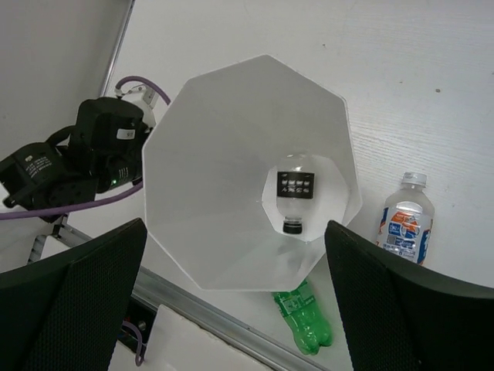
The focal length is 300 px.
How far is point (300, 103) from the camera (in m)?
0.31
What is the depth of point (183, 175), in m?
0.36
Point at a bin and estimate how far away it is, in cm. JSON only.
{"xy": [201, 201], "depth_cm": 39.0}
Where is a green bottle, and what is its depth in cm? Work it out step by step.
Pixel: (309, 325)
Edges: (289, 326), (321, 311)
Size in the image = sqrt((321 - 289)**2 + (326 - 311)**2) = 35 px
Physical size ~ 5.6 cm
Depth = focal length * physical size / size in the image = 300 * 5.6 / 35 = 48.0 cm
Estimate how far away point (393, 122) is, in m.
0.49
